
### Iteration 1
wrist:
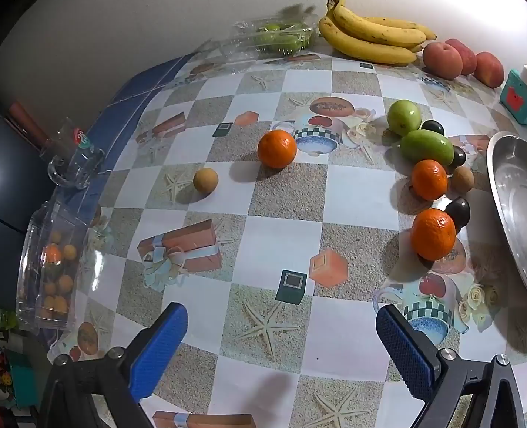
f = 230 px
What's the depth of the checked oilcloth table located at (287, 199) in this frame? 205 mm

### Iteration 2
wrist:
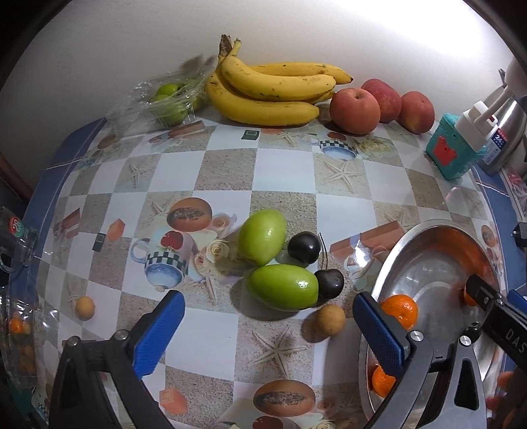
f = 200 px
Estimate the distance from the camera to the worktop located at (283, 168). 221 mm
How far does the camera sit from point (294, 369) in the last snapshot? 143 mm
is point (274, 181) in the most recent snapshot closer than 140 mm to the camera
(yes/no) no
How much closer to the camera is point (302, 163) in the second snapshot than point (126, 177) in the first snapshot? 60 mm
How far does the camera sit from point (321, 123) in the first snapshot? 238 mm
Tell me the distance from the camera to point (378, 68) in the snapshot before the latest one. 271 mm
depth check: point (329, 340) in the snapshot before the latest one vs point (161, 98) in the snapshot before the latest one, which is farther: point (161, 98) in the snapshot before the latest one
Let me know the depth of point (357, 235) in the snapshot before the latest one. 175 mm
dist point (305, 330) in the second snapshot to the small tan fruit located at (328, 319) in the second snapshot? 28 mm
